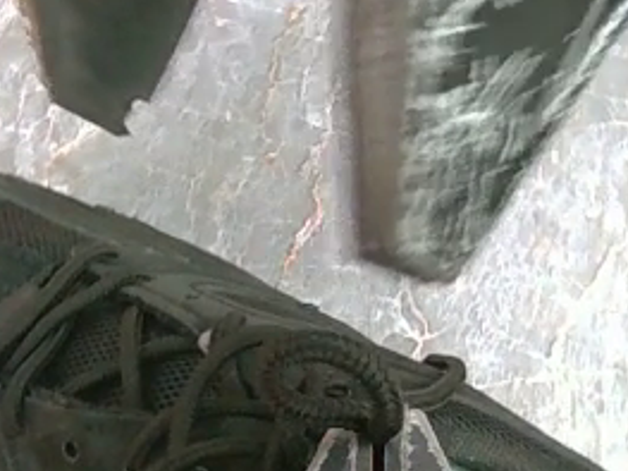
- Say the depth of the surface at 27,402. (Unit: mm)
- 195 millimeters
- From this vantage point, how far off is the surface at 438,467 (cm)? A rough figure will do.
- 12 centimeters
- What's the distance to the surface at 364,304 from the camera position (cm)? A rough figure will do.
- 30 centimeters
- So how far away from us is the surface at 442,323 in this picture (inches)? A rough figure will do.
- 12 inches
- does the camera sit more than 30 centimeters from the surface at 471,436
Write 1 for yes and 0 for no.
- 0
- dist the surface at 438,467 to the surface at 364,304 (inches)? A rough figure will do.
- 7 inches
